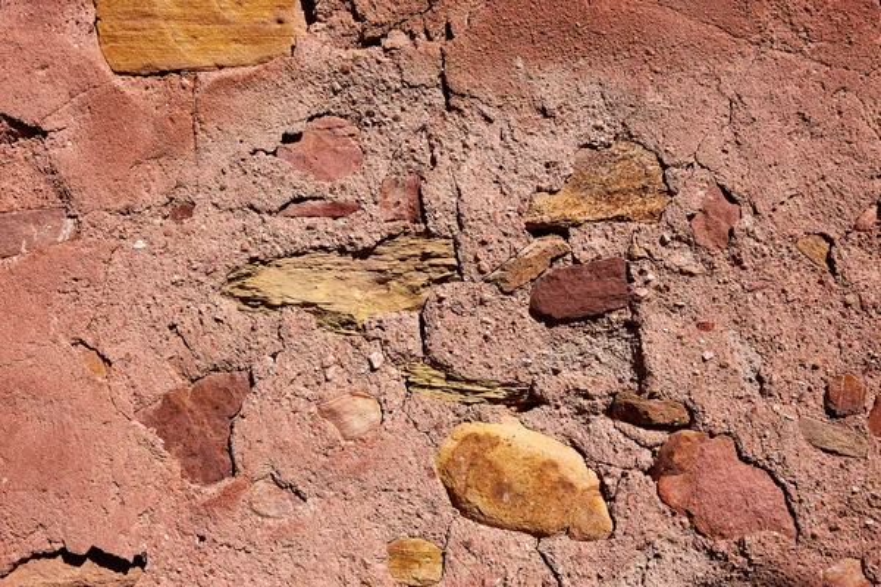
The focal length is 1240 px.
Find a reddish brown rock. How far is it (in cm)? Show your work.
Pixel: (718, 487)
Opposite edges: (658, 452), (795, 533)
Size in pixels = √((795 − 658)² + (533 − 452)²) = 159 px
Physical size ≈ 17.7 cm
Distance = focal length × physical size / size in pixels = 1240 × 17.7 / 159 = 138.0 cm
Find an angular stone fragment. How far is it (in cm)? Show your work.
Pixel: (350, 282)
Opposite edges: (229, 294), (455, 267)
Size in pixels = √((455 − 229)² + (294 − 267)²) = 228 px
Physical size ≈ 26.4 cm
Distance = focal length × physical size / size in pixels = 1240 × 26.4 / 228 = 143.6 cm
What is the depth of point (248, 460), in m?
1.429
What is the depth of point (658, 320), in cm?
140.3
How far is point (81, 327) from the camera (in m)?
1.430
